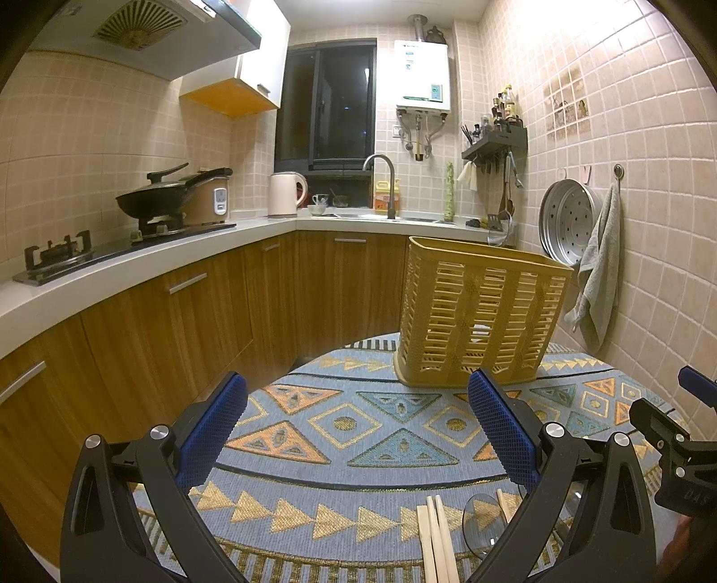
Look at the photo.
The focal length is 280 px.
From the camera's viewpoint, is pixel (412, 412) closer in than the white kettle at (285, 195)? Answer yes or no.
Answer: yes
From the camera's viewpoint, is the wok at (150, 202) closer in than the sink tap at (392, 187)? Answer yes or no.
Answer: yes
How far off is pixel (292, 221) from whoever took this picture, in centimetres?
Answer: 120.4
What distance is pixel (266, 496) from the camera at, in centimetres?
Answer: 14.6
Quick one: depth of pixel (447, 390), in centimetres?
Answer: 27.4
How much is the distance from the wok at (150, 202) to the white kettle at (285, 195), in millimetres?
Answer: 763
